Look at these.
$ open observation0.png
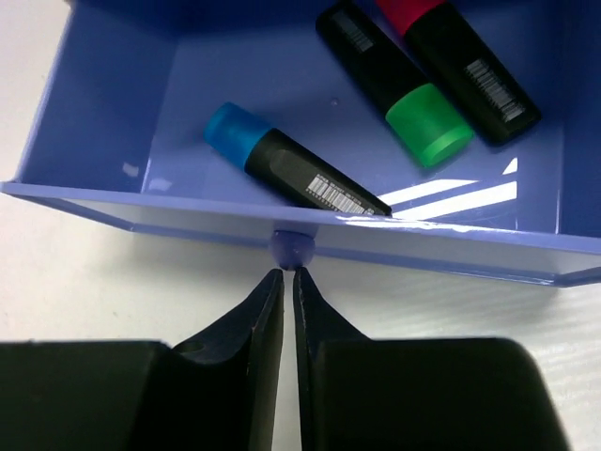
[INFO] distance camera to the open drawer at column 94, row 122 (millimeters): 182
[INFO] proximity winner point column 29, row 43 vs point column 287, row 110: point column 287, row 110
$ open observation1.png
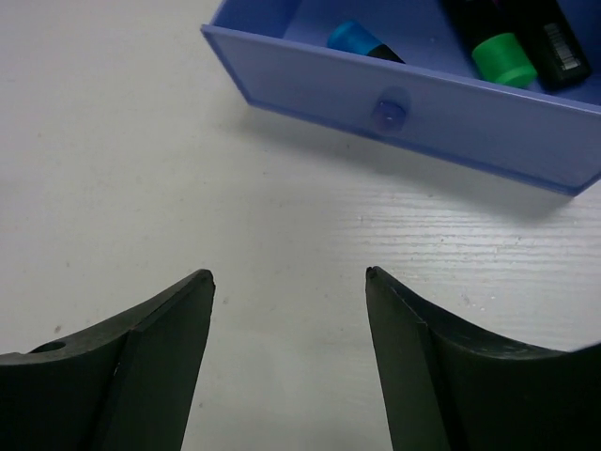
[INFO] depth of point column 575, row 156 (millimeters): 179
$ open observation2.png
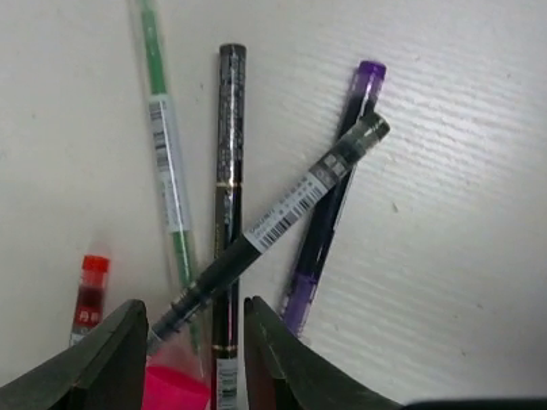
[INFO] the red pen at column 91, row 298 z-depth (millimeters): 187
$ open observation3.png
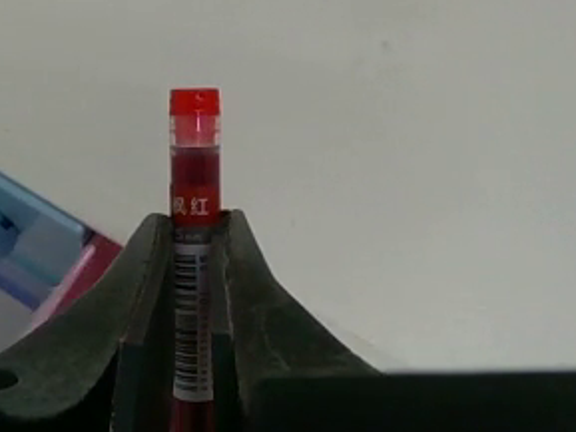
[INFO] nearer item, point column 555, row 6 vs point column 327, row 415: point column 327, row 415
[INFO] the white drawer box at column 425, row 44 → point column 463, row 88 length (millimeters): 17
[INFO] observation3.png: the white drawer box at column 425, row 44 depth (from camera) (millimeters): 228
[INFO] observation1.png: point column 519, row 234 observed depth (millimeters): 214
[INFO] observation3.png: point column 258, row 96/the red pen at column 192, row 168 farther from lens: point column 258, row 96
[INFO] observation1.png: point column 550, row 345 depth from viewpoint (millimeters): 195
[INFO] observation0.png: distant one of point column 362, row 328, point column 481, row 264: point column 362, row 328
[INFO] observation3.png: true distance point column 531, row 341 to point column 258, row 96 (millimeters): 92
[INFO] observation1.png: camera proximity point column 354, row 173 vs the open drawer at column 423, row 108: open drawer at column 423, row 108
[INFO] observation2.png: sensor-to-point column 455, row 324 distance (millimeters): 194
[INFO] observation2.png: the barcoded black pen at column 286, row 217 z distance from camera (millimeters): 178
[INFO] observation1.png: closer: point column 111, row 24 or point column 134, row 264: point column 134, row 264
